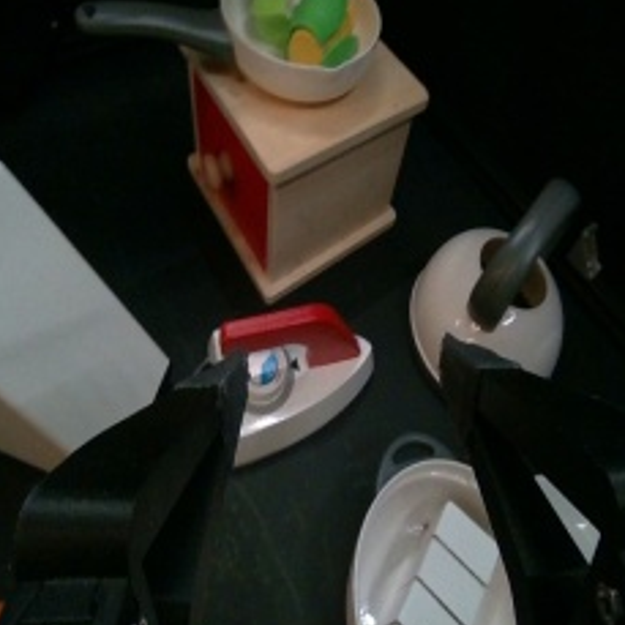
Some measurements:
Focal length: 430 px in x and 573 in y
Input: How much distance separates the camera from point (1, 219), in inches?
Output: 8.8in
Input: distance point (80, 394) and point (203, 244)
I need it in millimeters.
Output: 164mm
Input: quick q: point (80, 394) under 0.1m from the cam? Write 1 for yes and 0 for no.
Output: 0
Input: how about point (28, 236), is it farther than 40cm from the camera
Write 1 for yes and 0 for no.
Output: 0
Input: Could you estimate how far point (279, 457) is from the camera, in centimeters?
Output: 30.5cm
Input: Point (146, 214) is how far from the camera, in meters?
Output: 0.401m
